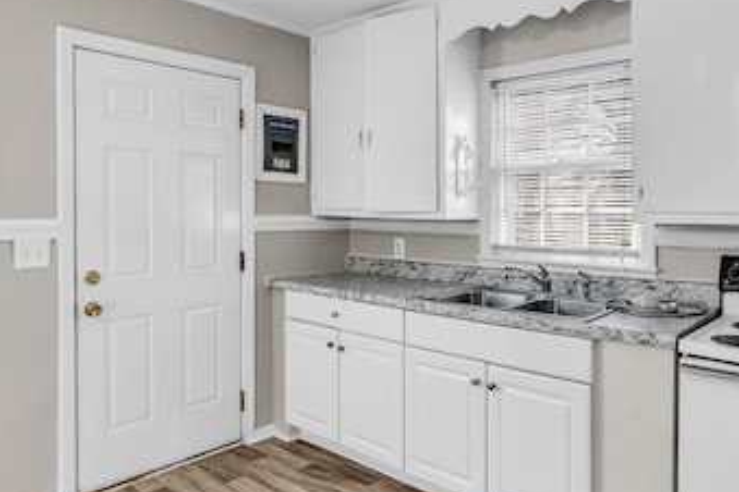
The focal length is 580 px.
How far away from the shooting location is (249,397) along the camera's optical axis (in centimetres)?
345

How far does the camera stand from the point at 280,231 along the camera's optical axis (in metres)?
3.55

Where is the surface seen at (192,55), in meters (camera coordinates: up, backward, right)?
(1.00, -3.13, -0.89)

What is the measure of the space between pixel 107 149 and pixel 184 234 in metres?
0.54

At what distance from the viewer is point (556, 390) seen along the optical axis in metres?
2.10

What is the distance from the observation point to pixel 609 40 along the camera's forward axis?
2.52 m

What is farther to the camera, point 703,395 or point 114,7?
point 114,7

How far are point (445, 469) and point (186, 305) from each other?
5.18ft

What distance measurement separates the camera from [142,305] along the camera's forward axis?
3.04 metres

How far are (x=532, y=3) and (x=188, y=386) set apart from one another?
8.46 ft

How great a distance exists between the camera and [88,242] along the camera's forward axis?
2864 mm

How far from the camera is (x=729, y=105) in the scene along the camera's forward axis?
1.86 meters

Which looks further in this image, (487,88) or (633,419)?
(487,88)

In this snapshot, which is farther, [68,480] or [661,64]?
[68,480]

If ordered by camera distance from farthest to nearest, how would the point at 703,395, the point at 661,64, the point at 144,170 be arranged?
the point at 144,170 → the point at 661,64 → the point at 703,395

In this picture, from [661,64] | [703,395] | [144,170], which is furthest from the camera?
[144,170]

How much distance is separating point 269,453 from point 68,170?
1756mm

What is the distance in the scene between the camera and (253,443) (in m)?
3.45

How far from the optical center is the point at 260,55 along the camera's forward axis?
11.1ft

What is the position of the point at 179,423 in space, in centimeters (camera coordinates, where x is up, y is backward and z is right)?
(-91, -321, -95)

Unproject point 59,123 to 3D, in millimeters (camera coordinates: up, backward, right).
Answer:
(551, -2748, -1333)

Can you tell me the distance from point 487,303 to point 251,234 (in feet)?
4.56

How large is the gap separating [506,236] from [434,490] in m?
1.31
